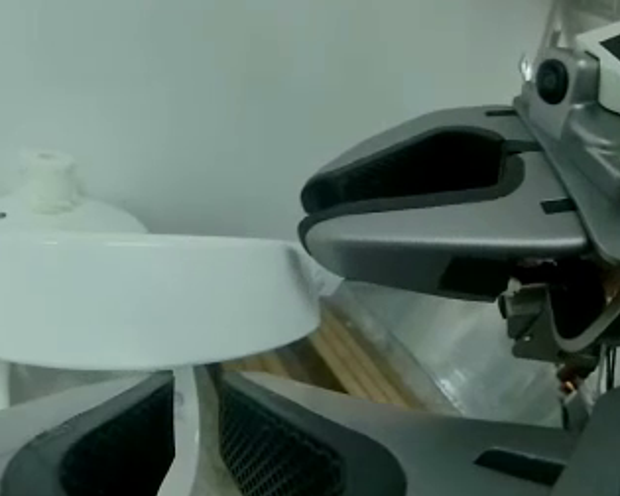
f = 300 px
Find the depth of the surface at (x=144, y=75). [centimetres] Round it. About 49 centimetres.
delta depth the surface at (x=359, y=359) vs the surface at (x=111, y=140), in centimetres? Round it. About 67 centimetres.
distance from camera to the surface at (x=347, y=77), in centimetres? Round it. About 84 centimetres.
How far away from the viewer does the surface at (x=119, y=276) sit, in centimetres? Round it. About 10 centimetres.
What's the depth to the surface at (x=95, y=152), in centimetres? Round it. About 50 centimetres.
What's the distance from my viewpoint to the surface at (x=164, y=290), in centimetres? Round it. About 11 centimetres.
